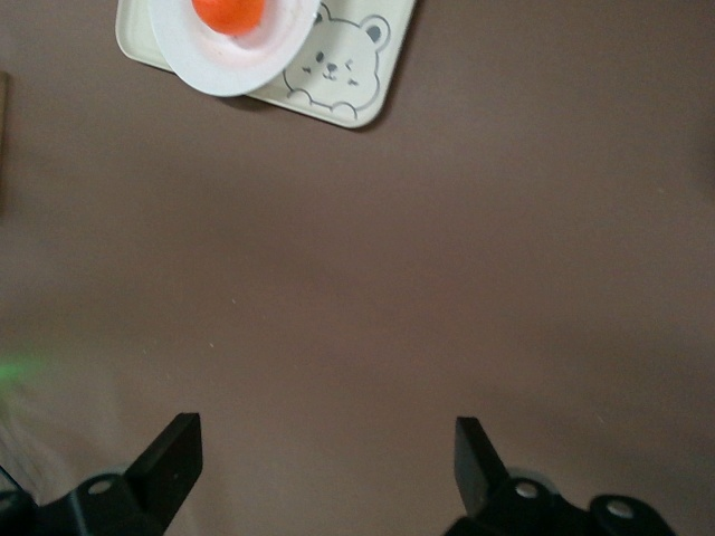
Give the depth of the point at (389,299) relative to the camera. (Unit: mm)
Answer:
466 mm
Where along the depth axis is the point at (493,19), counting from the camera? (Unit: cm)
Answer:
38.9 cm
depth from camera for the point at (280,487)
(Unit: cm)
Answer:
55.8 cm
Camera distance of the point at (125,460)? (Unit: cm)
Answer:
67.0 cm
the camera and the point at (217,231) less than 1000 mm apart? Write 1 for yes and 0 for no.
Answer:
1
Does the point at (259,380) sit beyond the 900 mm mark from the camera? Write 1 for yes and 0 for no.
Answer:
0
